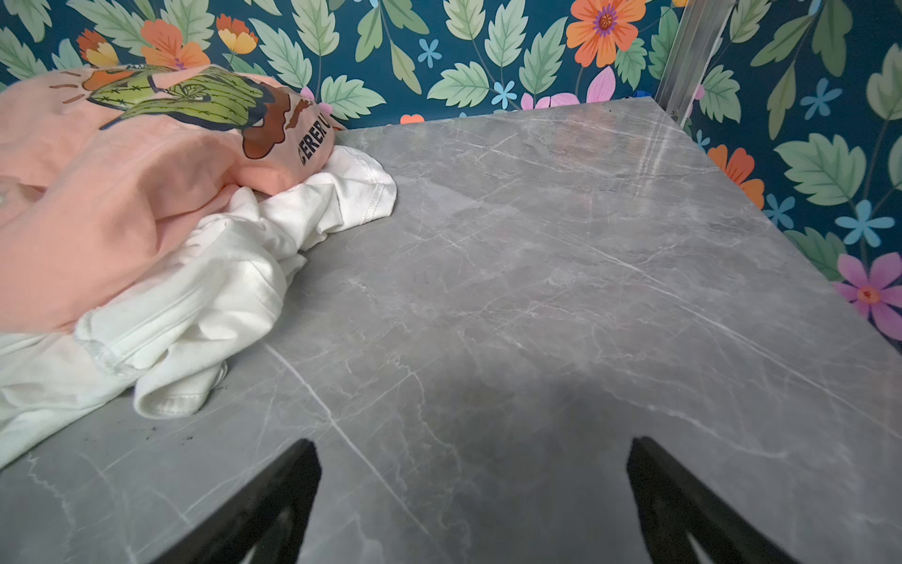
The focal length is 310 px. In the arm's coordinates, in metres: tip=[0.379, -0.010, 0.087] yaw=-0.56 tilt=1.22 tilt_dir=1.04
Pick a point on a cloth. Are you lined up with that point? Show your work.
Cloth: pixel (155, 341)
Where the gripper would land if lowered vertically: (480, 501)
Offset right in the image ≈ -0.173 m
Offset up in the image ≈ 0.065 m
Image right, in the arm's axes = (cos(yaw), sin(yaw)) = (cos(-0.56), sin(-0.56)) = (0.847, -0.531)
Image up, in the arm's axes = (-sin(yaw), cos(yaw)) = (0.531, 0.847)
Move = offset right × image right + offset up × image up = -0.173 × (0.847, -0.531) + 0.065 × (0.531, 0.847) = (-0.112, 0.147) m
Goal = tip + move = (0.379, -0.010) + (-0.112, 0.147) = (0.267, 0.137) m
Length of the move = √((-0.112)² + 0.147²) = 0.185 m
Lined up (within 0.02 m)? 0.185 ≥ 0.02, so no
